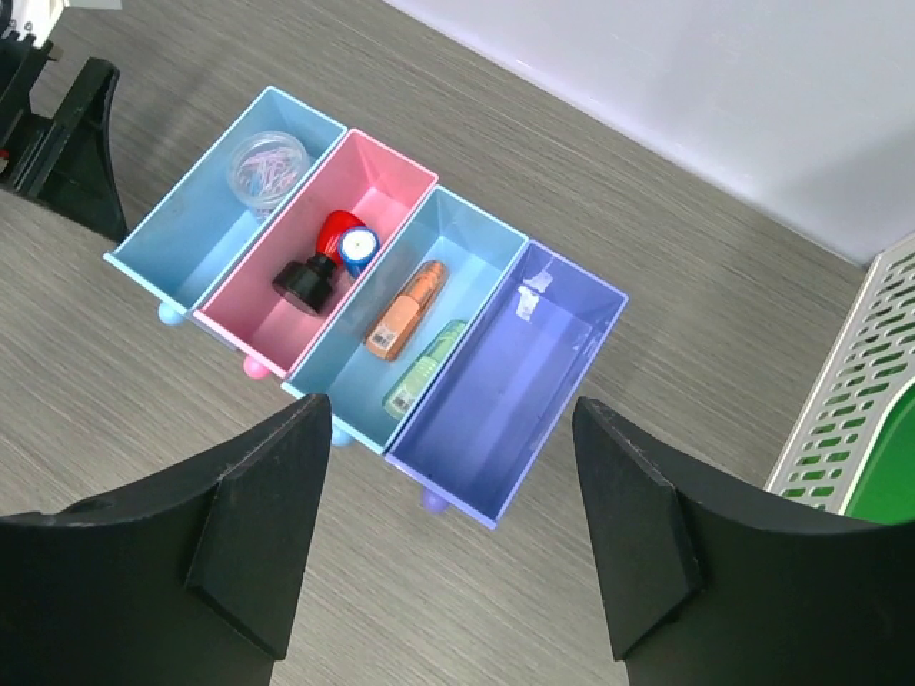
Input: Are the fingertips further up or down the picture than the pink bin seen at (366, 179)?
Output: down
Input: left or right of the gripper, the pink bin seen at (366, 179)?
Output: left
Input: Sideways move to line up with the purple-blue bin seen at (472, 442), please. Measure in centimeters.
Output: right by 1.1cm
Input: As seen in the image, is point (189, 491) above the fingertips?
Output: no
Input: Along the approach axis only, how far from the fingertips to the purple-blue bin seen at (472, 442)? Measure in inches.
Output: 4.6in
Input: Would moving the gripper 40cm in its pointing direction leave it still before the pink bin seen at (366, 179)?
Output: no
